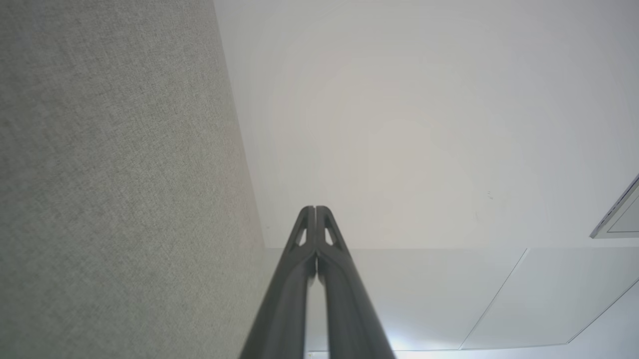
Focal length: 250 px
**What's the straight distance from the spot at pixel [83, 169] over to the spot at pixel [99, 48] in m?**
0.074

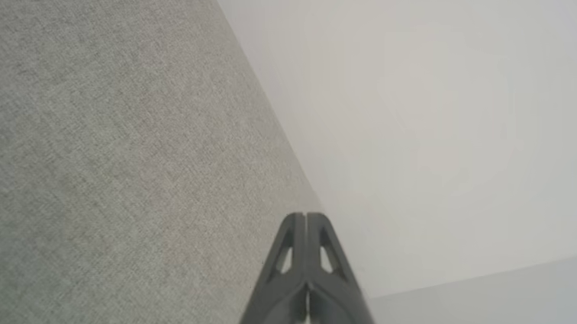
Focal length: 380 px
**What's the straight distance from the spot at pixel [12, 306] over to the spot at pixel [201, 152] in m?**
0.141

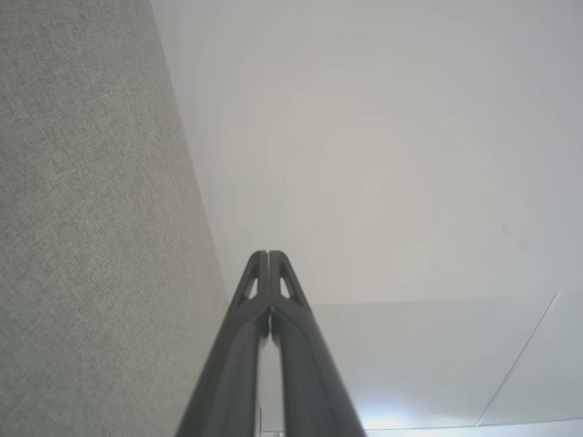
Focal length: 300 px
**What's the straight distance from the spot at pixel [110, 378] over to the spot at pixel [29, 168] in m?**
0.143

